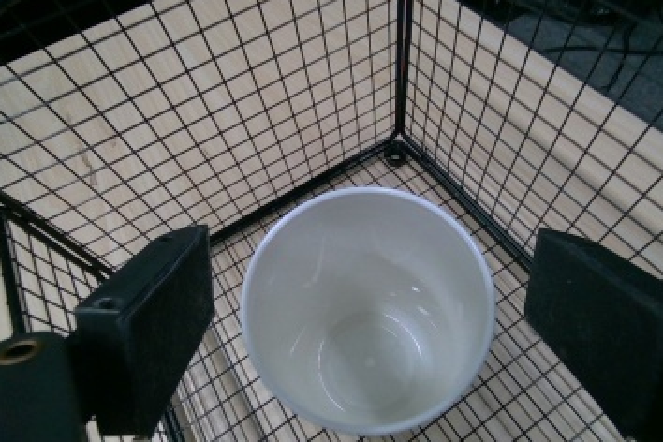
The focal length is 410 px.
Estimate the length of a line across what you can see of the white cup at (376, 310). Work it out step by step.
True span ≈ 6.9 cm
Endpoints: (242, 310), (493, 310)
Span in pixels = 493 − 242 = 251 px
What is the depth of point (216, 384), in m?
0.215
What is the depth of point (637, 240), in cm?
23.1
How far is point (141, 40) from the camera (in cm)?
38.4
